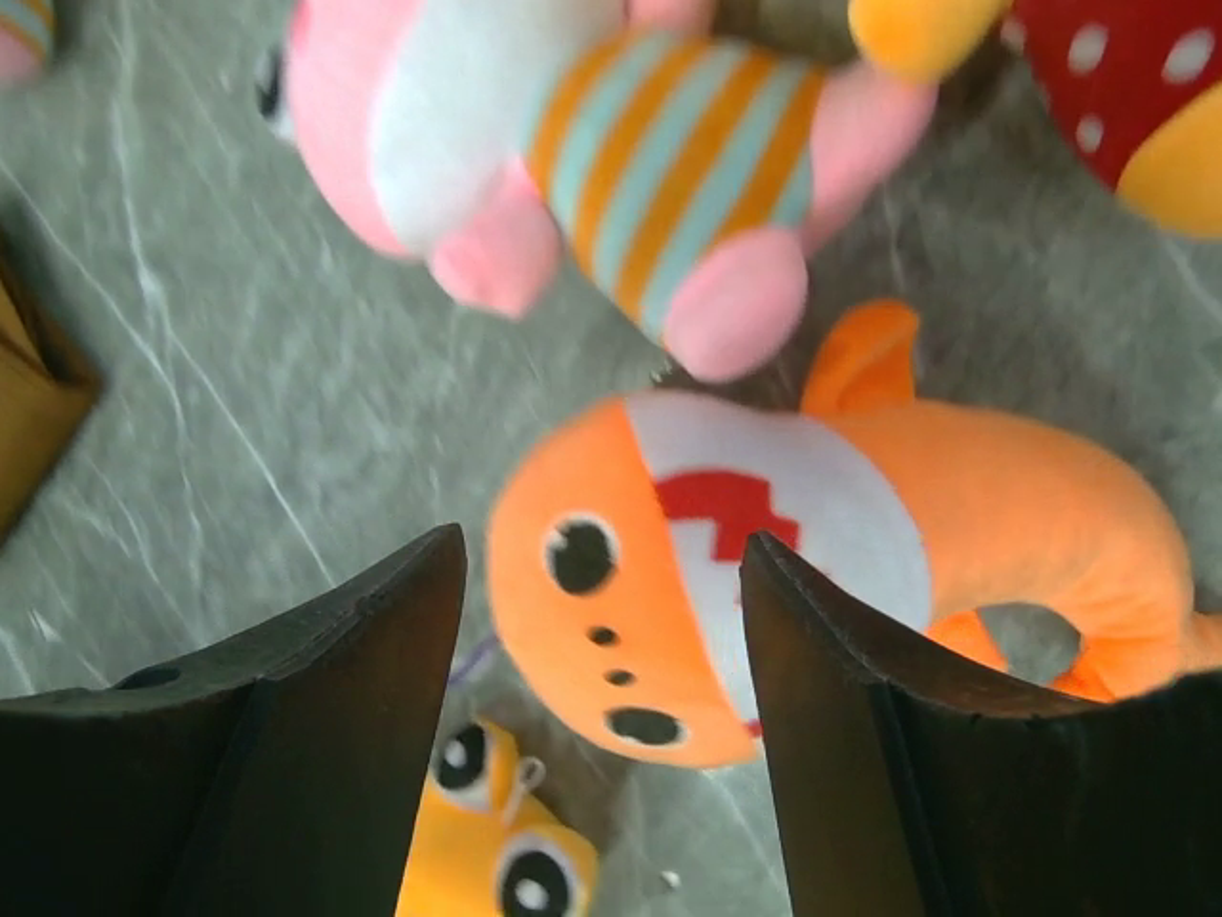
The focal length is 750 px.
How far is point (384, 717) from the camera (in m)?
0.102
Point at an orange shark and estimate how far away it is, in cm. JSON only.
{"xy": [940, 511], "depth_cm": 18.6}
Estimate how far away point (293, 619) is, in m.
0.096
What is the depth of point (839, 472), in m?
0.188
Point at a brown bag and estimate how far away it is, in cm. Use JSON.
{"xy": [48, 381], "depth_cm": 35.3}
